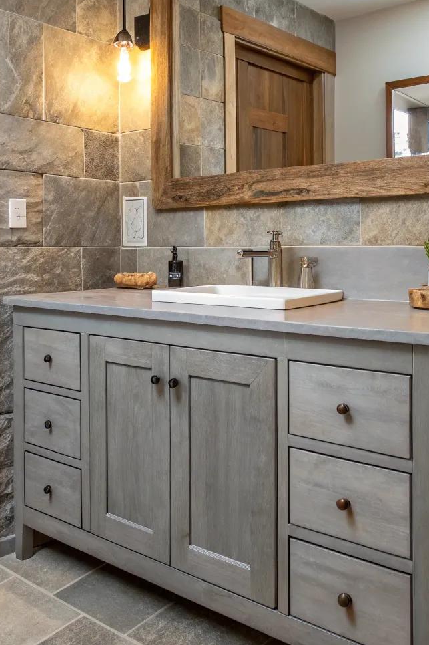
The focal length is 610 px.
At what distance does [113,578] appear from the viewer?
202 cm

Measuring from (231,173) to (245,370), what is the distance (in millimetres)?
895

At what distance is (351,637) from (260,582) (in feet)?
0.79

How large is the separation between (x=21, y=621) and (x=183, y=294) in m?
1.00

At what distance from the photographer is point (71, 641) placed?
1711 mm

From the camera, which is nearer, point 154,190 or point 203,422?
point 203,422

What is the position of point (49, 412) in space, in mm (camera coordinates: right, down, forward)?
(-519, 280, 2013)

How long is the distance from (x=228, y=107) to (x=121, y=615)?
1.62 m

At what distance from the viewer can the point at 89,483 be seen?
1.91 meters

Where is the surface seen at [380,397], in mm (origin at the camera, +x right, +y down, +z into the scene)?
(339, 150, 1248)

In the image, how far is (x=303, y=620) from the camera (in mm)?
1444

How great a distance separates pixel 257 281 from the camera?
2.08m

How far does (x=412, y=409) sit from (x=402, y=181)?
762 millimetres

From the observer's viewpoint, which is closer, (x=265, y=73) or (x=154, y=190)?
(x=265, y=73)

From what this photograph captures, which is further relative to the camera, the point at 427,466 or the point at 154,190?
the point at 154,190

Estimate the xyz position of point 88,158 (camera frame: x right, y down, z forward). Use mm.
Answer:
(-495, -645, 2389)

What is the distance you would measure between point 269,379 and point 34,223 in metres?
1.21

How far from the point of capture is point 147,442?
173cm

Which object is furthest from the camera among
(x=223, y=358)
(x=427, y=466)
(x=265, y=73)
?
(x=265, y=73)

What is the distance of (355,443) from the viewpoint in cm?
130

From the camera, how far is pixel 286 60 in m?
1.89

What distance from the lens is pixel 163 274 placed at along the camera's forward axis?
2404 millimetres

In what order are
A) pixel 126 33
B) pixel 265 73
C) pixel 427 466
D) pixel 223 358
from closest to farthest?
pixel 427 466 → pixel 223 358 → pixel 265 73 → pixel 126 33
